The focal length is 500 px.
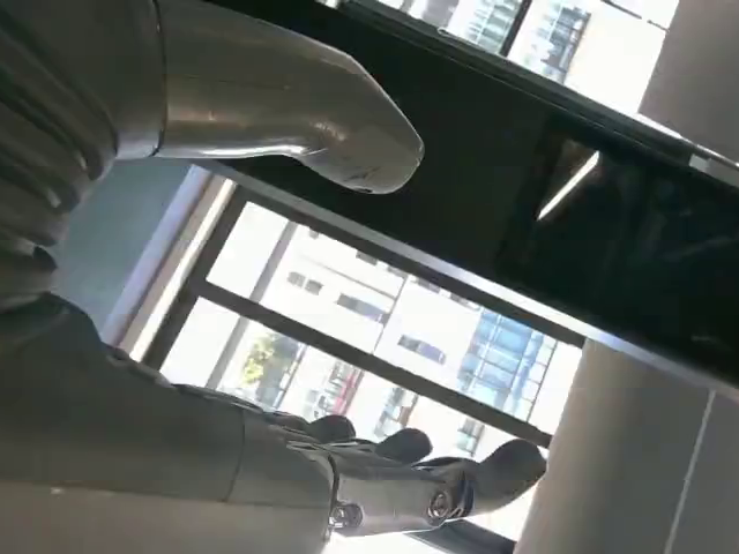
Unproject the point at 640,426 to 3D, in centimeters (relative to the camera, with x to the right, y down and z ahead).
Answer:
(136.4, 75.4, 238.5)

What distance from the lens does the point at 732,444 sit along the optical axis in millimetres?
2266

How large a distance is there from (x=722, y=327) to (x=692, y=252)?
0.191 feet

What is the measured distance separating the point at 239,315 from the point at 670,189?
9.111ft

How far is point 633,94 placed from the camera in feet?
10.308

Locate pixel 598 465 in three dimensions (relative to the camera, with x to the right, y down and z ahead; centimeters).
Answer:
(112.6, 92.8, 234.3)

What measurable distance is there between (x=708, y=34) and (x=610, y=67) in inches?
26.12

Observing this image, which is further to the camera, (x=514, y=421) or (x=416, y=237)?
(x=514, y=421)

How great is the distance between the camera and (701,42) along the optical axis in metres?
3.069

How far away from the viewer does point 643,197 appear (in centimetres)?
35.4

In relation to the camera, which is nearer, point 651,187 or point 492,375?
point 651,187

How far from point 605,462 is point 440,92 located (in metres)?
2.498

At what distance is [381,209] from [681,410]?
2.689m

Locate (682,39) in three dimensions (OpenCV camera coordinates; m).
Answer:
(2.052, -1.557, 3.080)

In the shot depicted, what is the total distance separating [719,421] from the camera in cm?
229.2

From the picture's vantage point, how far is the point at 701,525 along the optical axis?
2182mm

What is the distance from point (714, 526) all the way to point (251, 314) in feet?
8.480

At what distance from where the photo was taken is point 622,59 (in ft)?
10.458

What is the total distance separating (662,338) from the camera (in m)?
0.341

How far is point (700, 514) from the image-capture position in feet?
7.192

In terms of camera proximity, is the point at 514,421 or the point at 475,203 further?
the point at 514,421
